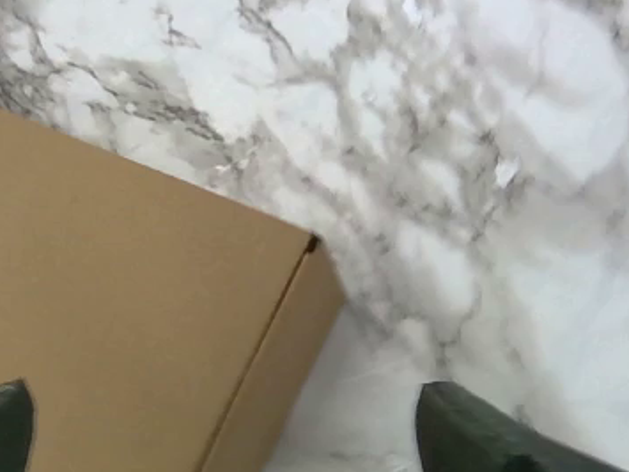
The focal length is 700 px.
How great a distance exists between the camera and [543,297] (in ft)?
0.887

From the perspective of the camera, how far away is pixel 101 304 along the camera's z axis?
23.5 centimetres

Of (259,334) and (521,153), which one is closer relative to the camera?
(259,334)

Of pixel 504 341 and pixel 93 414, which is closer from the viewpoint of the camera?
pixel 93 414

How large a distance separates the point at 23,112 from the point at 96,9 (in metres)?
0.064

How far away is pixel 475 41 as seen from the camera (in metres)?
0.310

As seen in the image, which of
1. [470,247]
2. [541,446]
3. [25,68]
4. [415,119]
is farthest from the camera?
[25,68]

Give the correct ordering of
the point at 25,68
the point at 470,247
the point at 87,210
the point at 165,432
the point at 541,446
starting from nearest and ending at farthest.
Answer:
the point at 541,446
the point at 165,432
the point at 87,210
the point at 470,247
the point at 25,68

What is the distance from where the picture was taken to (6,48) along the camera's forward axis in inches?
14.22

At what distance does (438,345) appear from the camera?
272 millimetres

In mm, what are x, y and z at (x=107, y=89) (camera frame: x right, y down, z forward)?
(-101, -71, 340)

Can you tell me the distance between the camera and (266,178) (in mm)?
308

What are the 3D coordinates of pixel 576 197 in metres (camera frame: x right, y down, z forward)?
(0.100, -0.014, 0.280)

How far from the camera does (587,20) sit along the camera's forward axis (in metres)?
0.303

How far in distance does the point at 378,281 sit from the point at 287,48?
0.118 metres

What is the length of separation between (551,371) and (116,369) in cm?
15.8

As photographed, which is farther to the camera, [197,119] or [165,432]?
[197,119]

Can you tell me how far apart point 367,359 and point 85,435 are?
11.2 cm

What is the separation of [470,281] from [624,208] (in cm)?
6.3

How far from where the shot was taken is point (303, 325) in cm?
24.8

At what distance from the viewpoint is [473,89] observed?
30.3 centimetres

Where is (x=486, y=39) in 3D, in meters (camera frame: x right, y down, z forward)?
(0.071, -0.081, 0.309)
